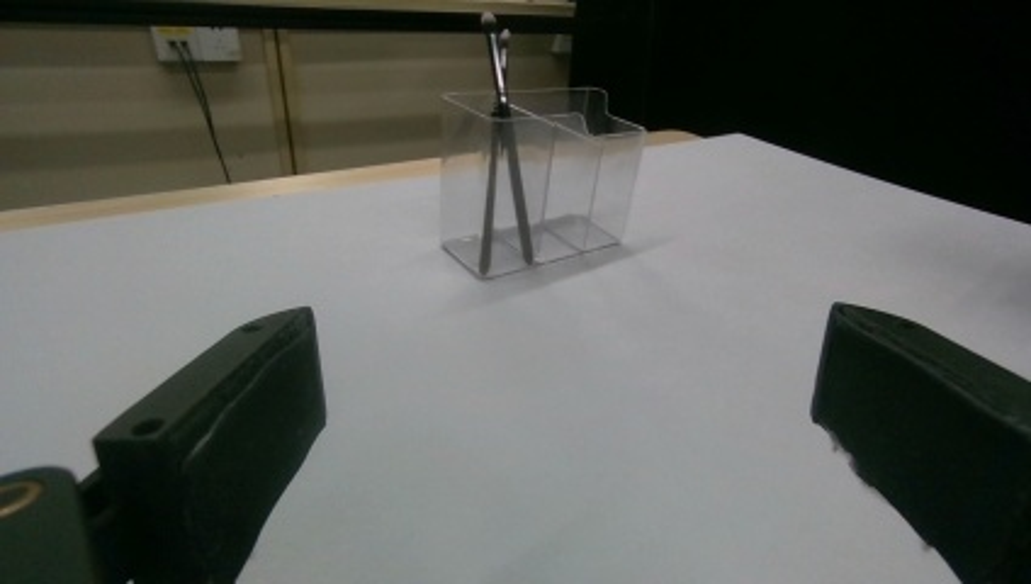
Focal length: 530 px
Before I do anything, I need to know how wide the holder is.
13.1 cm
Estimate the camera's range to the holder.
31.5 cm
